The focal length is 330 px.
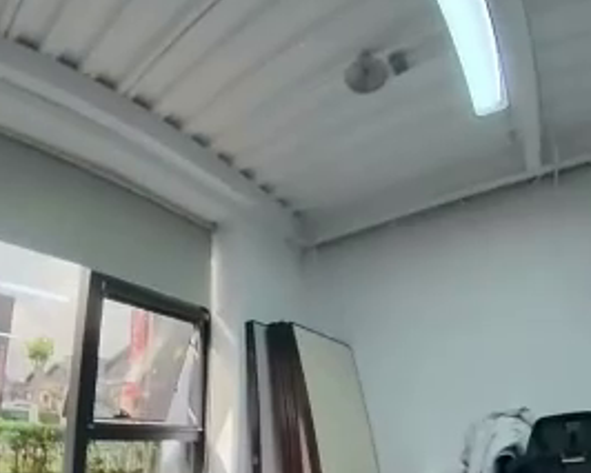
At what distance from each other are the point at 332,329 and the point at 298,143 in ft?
5.156

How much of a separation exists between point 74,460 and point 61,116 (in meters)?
1.861

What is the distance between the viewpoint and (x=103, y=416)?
4.704 ft

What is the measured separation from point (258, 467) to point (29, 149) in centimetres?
232.9

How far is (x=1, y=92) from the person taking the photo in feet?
4.115

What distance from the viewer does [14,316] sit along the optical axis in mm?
1195

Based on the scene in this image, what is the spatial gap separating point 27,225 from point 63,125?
0.604 m

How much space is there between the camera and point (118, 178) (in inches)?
78.87

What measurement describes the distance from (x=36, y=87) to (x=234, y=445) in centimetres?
237.1

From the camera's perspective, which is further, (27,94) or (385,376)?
(385,376)

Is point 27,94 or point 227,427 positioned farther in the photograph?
point 227,427

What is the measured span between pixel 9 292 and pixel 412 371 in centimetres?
277.5

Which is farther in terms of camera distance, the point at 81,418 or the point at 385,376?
the point at 385,376

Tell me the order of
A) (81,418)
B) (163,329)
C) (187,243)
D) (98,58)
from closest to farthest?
(81,418)
(98,58)
(163,329)
(187,243)

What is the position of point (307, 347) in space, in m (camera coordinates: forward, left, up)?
(2.254, -0.109, -0.721)

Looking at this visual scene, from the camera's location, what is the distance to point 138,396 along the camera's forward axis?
1696mm

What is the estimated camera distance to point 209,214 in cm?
258.3

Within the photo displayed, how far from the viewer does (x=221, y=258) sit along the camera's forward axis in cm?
257.7

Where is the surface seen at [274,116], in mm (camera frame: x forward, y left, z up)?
(2353, 107, 791)

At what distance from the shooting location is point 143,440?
5.059 ft

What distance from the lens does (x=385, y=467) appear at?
2.314m

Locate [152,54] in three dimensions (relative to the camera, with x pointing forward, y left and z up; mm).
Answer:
(1734, 680, 1041)

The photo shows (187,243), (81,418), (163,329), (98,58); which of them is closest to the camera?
(81,418)
